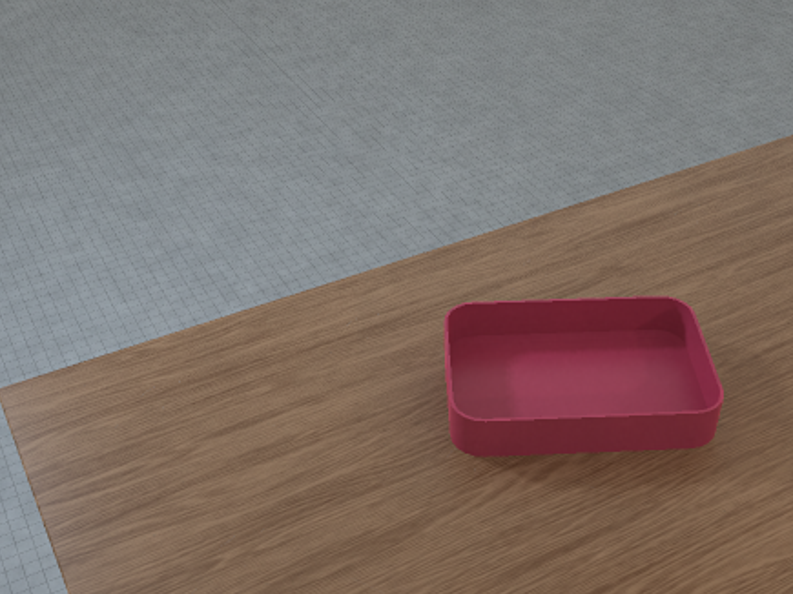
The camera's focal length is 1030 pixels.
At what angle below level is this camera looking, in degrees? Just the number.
37
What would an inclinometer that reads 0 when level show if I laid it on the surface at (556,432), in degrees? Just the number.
90
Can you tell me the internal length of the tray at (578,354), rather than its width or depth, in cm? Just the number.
27.6
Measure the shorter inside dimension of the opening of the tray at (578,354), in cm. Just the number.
19.0
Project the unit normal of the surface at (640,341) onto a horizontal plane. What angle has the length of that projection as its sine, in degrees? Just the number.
0
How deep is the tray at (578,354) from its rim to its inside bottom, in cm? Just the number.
4.7
